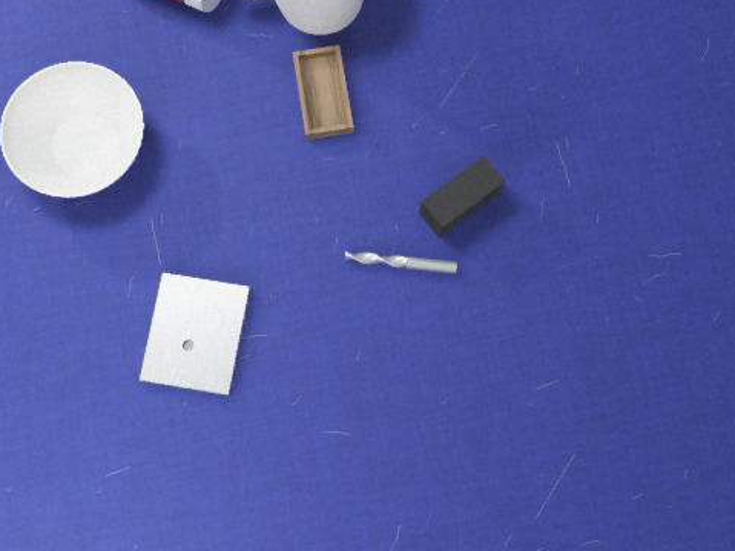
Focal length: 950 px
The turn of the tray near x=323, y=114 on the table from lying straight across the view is 80 deg.
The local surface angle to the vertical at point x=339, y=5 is 5 deg.
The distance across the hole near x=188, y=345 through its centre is 0.3 inches.
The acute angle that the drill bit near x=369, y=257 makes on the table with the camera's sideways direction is 6 deg.
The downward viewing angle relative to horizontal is 78 deg.
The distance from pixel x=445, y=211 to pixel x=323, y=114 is 5.0 inches.
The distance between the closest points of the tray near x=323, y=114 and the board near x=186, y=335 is 4.8 inches.
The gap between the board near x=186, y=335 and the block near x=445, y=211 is 5.4 inches.
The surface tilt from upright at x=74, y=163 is 89 deg.
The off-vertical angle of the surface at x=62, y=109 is 46 deg.
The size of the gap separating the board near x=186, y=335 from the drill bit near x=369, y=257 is 2.8 inches.
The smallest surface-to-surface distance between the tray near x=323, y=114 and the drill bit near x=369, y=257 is 3.6 inches.
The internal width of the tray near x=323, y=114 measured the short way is 1.1 inches.
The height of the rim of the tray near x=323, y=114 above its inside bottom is 0.3 inches.
